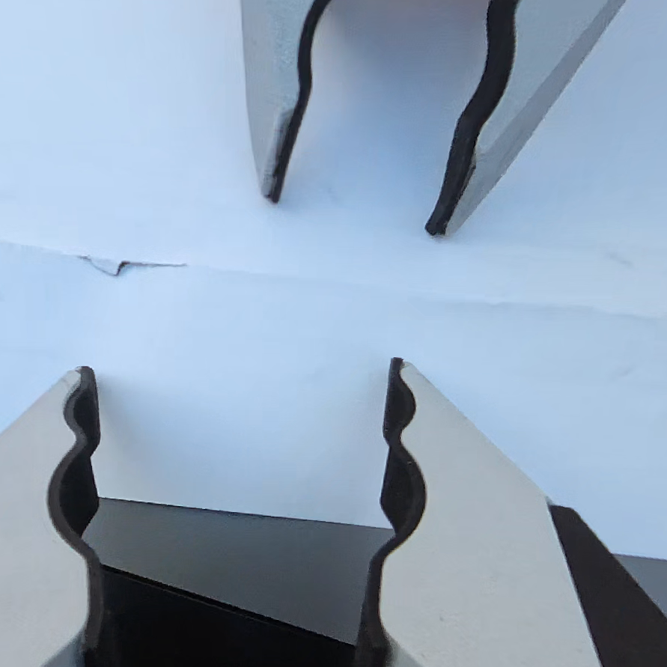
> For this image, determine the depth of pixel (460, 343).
167 mm
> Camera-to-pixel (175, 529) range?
141 mm
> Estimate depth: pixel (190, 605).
136 mm
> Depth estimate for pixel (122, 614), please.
133 mm
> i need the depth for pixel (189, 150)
167 mm
